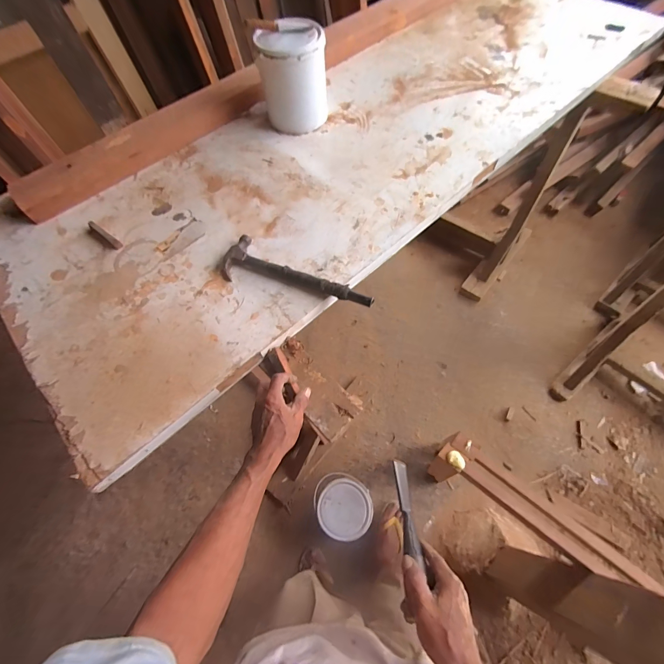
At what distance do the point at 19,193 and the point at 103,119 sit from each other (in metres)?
0.28

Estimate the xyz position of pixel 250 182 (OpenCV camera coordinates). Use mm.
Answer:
(-211, -386, 851)

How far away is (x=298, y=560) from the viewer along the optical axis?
3.985 feet

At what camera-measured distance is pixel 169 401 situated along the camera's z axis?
587 mm

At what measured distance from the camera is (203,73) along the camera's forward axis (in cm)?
157.9

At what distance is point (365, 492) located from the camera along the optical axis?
1107mm

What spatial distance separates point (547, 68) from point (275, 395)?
1.29 m

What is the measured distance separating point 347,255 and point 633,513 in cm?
136.6

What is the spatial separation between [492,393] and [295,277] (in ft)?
3.68

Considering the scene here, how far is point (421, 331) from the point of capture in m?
1.59

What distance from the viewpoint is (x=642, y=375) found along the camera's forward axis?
53.81 inches

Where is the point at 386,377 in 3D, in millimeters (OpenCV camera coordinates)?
(245, 204, 1494)

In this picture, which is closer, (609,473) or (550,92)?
(550,92)

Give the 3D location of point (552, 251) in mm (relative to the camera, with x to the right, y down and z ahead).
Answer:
(1177, -431, 1762)

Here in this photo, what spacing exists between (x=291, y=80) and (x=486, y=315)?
127.5cm

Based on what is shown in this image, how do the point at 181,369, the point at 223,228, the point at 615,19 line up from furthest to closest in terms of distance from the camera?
1. the point at 615,19
2. the point at 223,228
3. the point at 181,369

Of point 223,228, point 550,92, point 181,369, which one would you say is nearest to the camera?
point 181,369

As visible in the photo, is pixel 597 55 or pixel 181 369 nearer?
pixel 181 369

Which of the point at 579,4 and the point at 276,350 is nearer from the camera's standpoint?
the point at 276,350

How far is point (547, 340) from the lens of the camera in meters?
1.52

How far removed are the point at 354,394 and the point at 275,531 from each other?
60.5 centimetres

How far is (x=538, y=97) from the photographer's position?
3.142ft

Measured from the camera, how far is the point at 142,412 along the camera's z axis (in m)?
0.58
